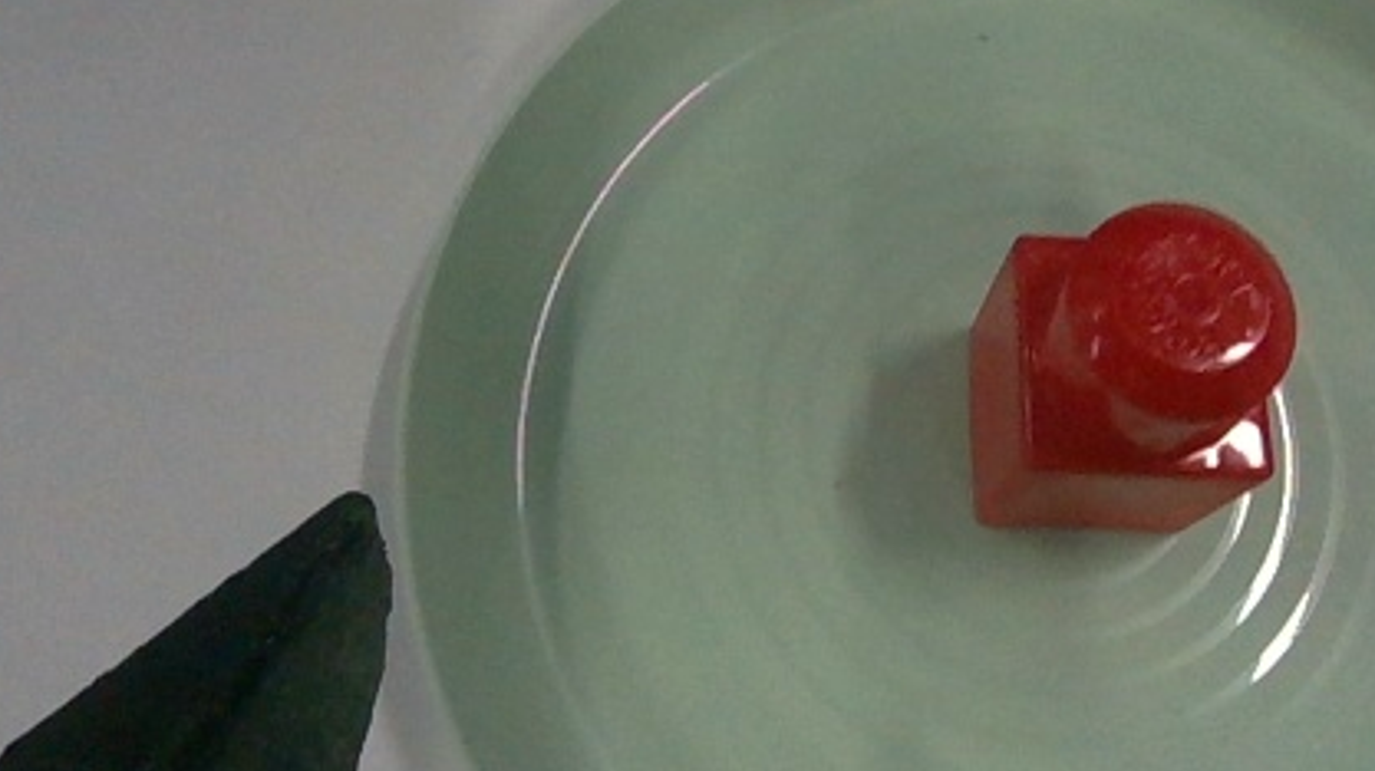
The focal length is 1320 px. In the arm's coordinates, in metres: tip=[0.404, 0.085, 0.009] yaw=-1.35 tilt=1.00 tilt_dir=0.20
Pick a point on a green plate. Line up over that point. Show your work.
Green plate: pixel (733, 742)
Where the gripper would land: (865, 697)
Error right in the picture ≈ -0.018 m
Error up in the picture ≈ -0.006 m
Picture right, in the arm's axes = (cos(yaw), sin(yaw)) = (cos(-1.35), sin(-1.35)) = (0.219, -0.976)
Picture up, in the arm's axes = (-sin(yaw), cos(yaw)) = (0.976, 0.219)
Move = error right * picture right + error up * picture up = -0.018 * (0.219, -0.976) + (-0.006) * (0.976, 0.219) = (-0.010, 0.016) m
Target = tip + move = (0.404, 0.085) + (-0.010, 0.016) = (0.394, 0.101) m
Length of the move = sqrt((-0.010)^2 + 0.016^2) = 0.019 m
Already lined up (within 0.02 m)? 0.019 < 0.02, so yes
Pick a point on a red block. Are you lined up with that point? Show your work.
Red block: pixel (1126, 377)
Where the gripper would land: (865, 697)
Error right in the picture ≈ 0.026 m
Error up in the picture ≈ 0.028 m
Picture right, in the arm's axes = (cos(yaw), sin(yaw)) = (cos(-1.35), sin(-1.35)) = (0.219, -0.976)
Picture up, in the arm's axes = (-sin(yaw), cos(yaw)) = (0.976, 0.219)
Move = error right * picture right + error up * picture up = 0.026 * (0.219, -0.976) + 0.028 * (0.976, 0.219) = (0.033, -0.019) m
Target = tip + move = (0.404, 0.085) + (0.033, -0.019) = (0.437, 0.066) m
Length of the move = sqrt(0.033^2 + (-0.019)^2) = 0.038 m
Lined up (within 0.02 m)? 0.038 >= 0.02, so no
